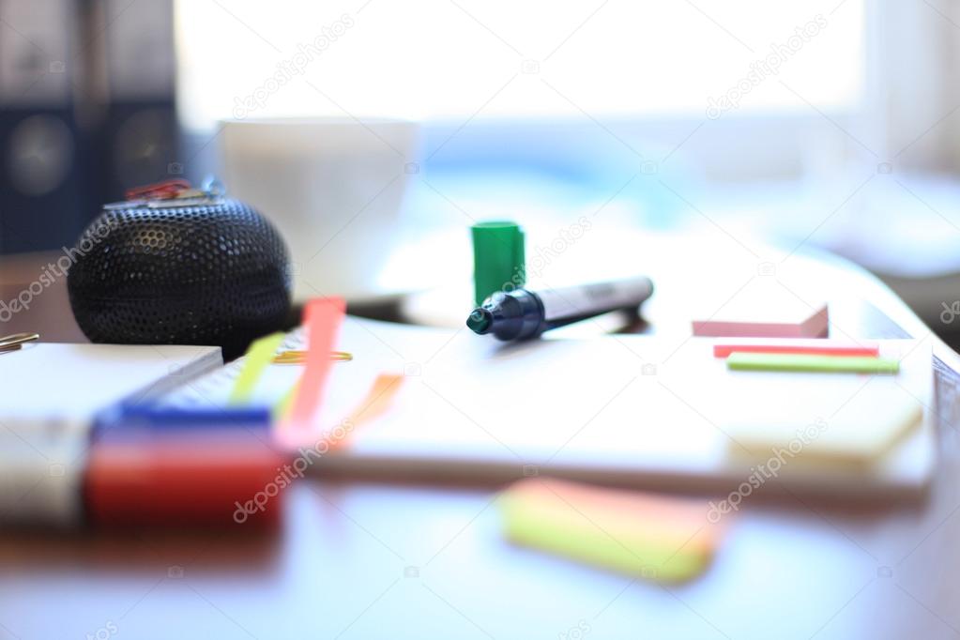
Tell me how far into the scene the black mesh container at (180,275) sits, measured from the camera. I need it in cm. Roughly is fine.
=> Around 52 centimeters
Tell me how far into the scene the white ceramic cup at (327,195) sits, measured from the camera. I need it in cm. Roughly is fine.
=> Around 64 centimeters
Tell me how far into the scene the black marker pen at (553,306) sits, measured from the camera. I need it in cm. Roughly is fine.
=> Around 55 centimeters
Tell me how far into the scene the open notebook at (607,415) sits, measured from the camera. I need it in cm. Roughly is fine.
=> Around 44 centimeters
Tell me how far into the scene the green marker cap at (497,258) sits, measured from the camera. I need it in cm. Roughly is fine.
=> Around 61 centimeters
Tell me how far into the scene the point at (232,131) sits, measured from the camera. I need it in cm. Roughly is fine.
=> Around 63 centimeters
